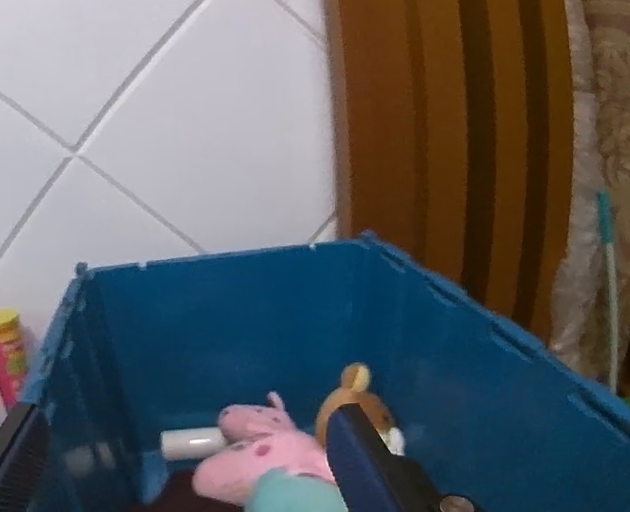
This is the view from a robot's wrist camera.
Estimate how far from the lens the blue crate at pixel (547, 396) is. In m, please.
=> 0.335 m
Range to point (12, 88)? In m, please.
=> 0.633 m
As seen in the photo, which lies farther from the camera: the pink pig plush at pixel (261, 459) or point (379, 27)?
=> Point (379, 27)
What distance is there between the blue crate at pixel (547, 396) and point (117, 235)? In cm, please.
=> 68.7 cm
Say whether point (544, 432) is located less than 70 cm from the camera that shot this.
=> Yep
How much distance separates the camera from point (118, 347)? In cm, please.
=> 61.3 cm
